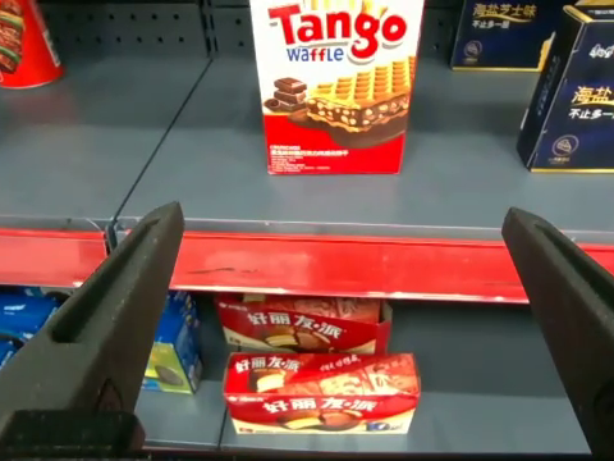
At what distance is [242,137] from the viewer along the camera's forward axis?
1.144 feet

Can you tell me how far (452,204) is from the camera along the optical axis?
0.28 meters

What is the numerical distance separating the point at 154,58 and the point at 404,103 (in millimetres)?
336

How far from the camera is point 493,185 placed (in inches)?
11.48

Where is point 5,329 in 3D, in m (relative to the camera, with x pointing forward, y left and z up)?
(0.547, 0.390, -0.129)

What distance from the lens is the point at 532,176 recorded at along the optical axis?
0.30 m

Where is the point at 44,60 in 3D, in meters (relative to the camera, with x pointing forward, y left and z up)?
(0.432, 0.270, 0.174)

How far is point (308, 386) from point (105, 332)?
0.45 meters

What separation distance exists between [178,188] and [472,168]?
0.22 meters

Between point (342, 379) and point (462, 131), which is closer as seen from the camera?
point (462, 131)

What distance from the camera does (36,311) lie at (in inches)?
21.83

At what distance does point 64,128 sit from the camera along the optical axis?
37.2 centimetres

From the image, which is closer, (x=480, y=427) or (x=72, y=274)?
(x=72, y=274)

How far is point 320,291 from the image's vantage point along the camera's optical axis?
0.27 meters

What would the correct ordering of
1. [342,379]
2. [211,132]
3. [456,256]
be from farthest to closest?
[342,379], [211,132], [456,256]

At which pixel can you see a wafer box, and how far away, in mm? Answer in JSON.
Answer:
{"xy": [335, 83], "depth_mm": 257}

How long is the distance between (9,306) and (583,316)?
0.66 meters

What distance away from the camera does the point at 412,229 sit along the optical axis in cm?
26.3
